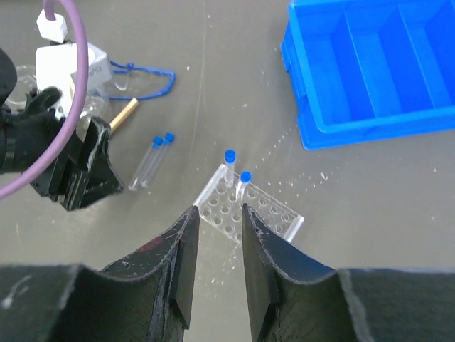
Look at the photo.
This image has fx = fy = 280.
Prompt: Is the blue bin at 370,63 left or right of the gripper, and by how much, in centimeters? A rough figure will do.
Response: right 24 cm

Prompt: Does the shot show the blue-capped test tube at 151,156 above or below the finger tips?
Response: above

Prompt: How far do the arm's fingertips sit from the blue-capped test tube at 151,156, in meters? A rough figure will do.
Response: 0.30 m

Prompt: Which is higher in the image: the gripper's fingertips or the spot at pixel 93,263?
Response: the gripper's fingertips

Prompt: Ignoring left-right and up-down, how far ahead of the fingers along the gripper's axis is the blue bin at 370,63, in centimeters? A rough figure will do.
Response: 35 cm

